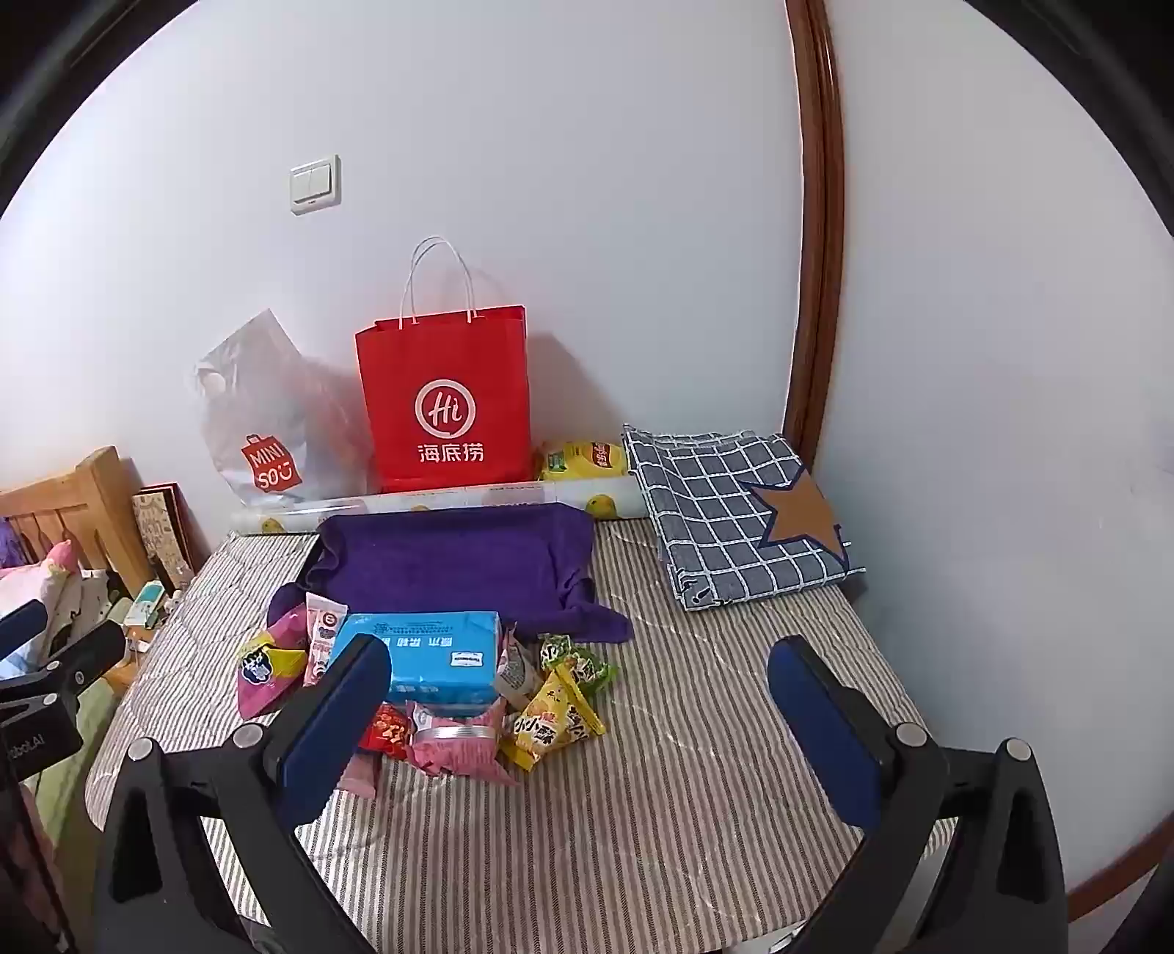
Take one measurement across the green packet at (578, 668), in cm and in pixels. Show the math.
Real size: about 6.9 cm
Endpoints: (541, 642), (603, 685)
Size in the image = sqrt((603 - 541)^2 + (685 - 642)^2) = 75 px
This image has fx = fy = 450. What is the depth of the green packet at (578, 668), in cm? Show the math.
Distance = focal length * real size / size in the image = 450 * 6.9 / 75 = 41.4 cm
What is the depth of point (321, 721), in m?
0.070
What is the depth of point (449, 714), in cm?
35.9
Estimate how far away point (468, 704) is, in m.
0.352
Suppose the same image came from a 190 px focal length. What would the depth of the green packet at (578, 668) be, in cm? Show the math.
Distance = focal length * real size / size in the image = 190 * 6.9 / 75 = 17.5 cm
